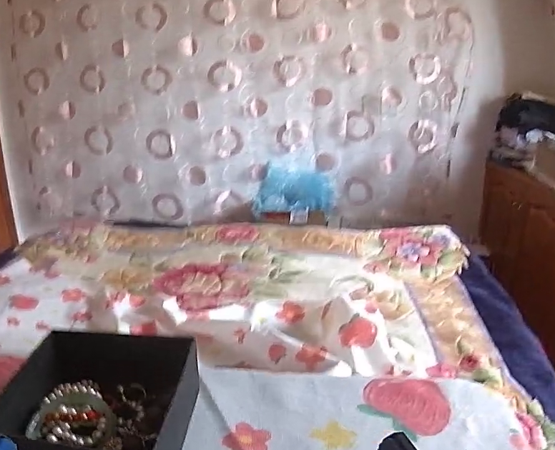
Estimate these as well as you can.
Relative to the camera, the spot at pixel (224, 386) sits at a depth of 1ft.
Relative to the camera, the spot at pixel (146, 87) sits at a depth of 7ft.
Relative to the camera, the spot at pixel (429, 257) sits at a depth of 4ft.
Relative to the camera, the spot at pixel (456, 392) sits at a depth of 1ft.
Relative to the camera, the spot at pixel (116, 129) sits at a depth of 7ft.
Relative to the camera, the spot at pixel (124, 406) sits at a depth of 1ft.
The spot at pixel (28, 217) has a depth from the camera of 7ft.
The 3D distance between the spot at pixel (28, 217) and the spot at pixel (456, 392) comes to 8ft.
